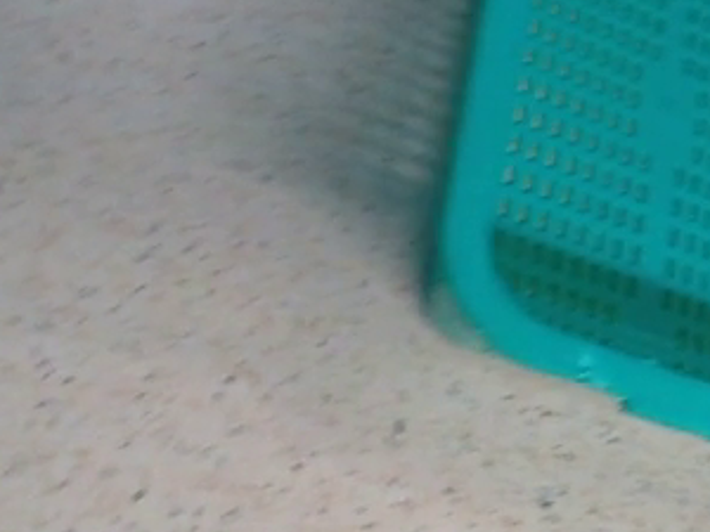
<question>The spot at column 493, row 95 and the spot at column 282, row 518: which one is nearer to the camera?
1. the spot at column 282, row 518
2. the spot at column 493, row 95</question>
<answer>2</answer>
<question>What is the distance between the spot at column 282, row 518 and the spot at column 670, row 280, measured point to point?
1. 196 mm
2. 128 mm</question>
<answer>1</answer>
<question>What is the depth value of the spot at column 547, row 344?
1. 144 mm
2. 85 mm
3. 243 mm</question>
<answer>3</answer>
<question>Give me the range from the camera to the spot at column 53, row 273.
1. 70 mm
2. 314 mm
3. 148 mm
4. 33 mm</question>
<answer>2</answer>
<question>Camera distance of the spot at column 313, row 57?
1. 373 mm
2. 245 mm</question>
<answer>1</answer>
